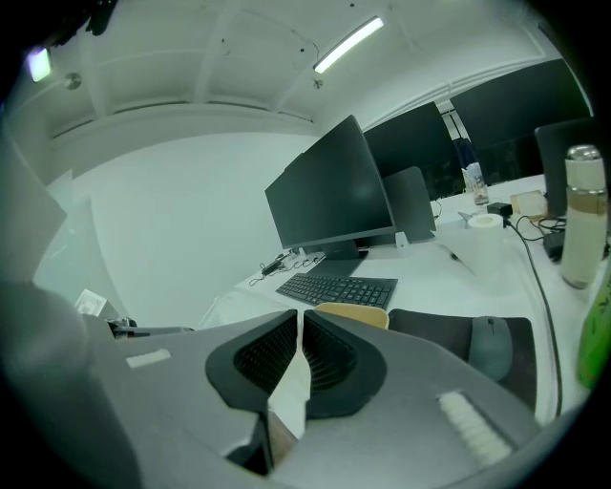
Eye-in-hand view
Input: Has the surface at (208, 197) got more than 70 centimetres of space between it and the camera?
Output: yes
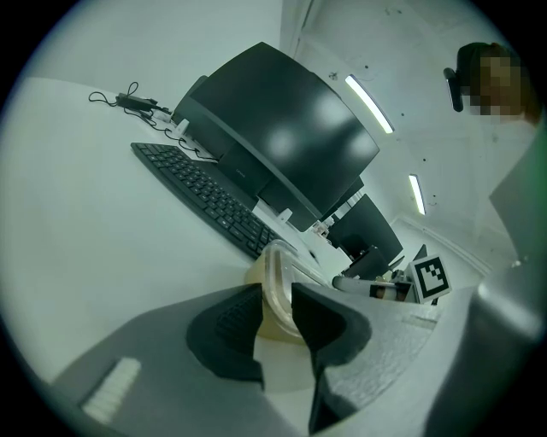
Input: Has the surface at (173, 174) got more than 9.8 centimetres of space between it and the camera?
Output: yes
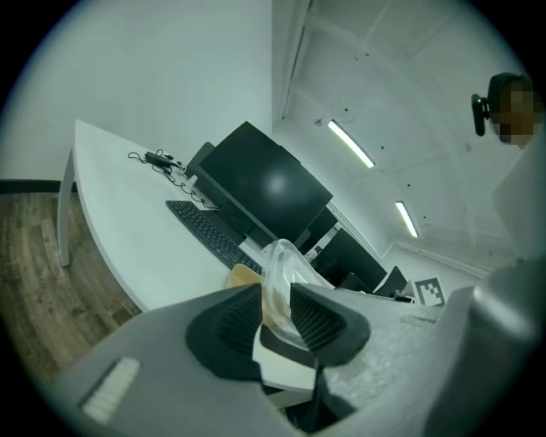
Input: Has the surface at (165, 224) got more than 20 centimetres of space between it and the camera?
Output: yes
